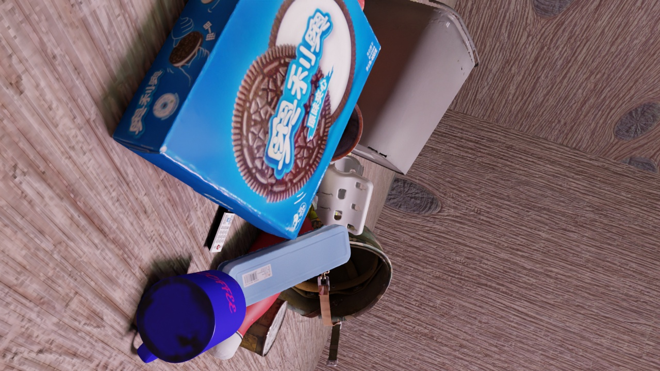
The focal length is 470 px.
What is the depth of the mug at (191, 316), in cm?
48.5
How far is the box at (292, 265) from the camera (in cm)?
66.6
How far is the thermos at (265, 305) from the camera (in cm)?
68.4
